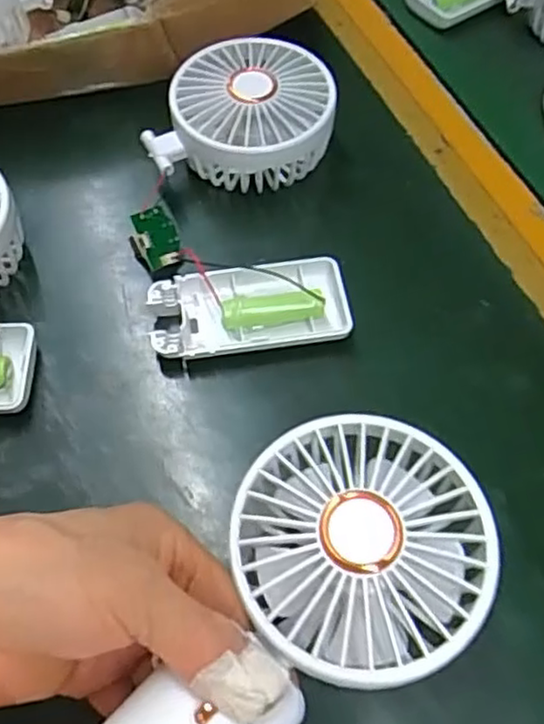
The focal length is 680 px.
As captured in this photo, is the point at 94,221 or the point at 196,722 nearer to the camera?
the point at 196,722

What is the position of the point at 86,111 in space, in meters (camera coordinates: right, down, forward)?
(-0.116, -0.157, 0.411)

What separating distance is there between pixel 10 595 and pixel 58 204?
244mm

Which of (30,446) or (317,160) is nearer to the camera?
(30,446)

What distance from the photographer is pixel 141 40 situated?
1.219 feet

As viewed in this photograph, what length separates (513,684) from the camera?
0.859ft

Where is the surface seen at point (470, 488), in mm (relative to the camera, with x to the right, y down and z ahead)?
(67, 42, 234)

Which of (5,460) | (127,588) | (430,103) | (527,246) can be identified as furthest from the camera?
(430,103)

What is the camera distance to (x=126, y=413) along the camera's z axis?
30.8 centimetres

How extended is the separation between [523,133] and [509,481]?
26.1 centimetres

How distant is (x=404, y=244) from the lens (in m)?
0.36

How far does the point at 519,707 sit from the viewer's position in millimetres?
260

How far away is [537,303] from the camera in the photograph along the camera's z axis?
1.113 feet

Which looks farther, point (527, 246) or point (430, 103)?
point (430, 103)

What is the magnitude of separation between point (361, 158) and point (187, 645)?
0.28 m

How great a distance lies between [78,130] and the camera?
15.90 inches

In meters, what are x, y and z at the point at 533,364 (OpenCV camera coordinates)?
(0.123, 0.001, 0.323)

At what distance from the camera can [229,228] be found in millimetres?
369

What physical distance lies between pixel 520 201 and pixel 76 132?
0.862ft

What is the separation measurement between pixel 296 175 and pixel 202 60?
0.266ft

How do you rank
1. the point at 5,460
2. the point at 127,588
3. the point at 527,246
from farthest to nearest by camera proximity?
the point at 527,246, the point at 5,460, the point at 127,588

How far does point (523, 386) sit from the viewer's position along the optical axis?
318 millimetres

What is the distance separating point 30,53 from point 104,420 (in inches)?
8.10
